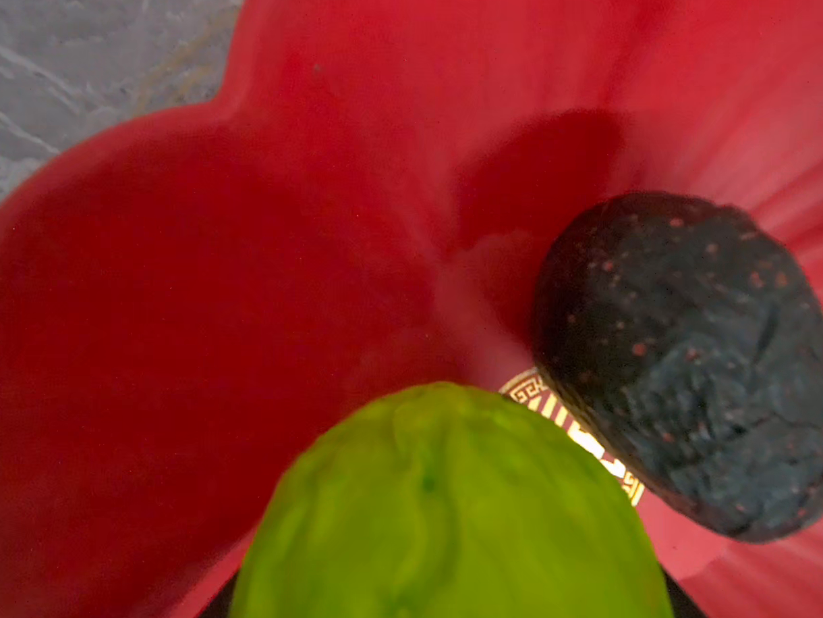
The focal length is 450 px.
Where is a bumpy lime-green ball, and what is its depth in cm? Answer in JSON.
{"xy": [382, 593], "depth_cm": 5.6}
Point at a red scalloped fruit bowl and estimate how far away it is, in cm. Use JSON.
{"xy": [499, 58], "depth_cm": 8.6}
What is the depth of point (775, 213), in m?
0.122
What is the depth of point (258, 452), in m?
0.105
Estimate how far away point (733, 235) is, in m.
0.080
